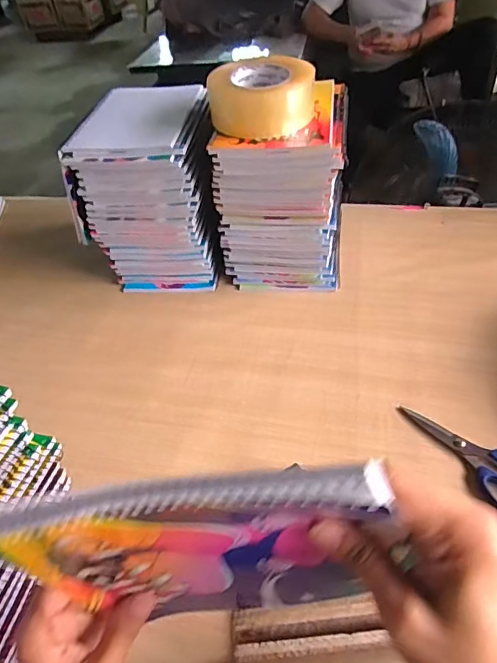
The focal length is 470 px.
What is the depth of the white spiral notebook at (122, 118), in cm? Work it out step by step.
Opposite edges: (58, 150), (189, 141)
Physical span ≈ 18.3 cm
Span in pixels = √((189 - 58)² + (150 - 141)²) = 131 px
Depth = focal length × physical span / span in pixels = 470 × 18.3 / 131 = 65.7 cm
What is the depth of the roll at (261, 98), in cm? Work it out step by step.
Opposite edges: (207, 98), (314, 98)
Physical span ≈ 13.4 cm
Span in pixels = 314 - 207 = 107 px
Depth = focal length × physical span / span in pixels = 470 × 13.4 / 107 = 58.9 cm
